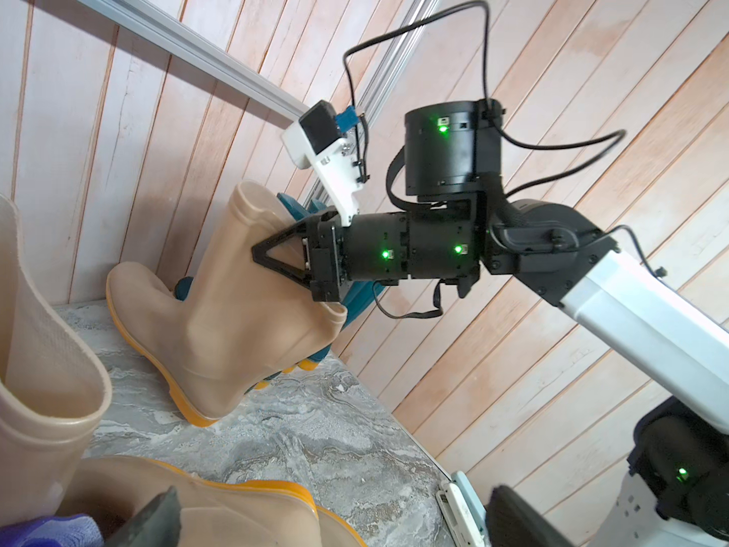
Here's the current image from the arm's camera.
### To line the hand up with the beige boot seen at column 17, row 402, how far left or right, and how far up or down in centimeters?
12.0 centimeters left; 0.1 centimeters up

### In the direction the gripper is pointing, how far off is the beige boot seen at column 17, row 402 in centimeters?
3.8 centimeters

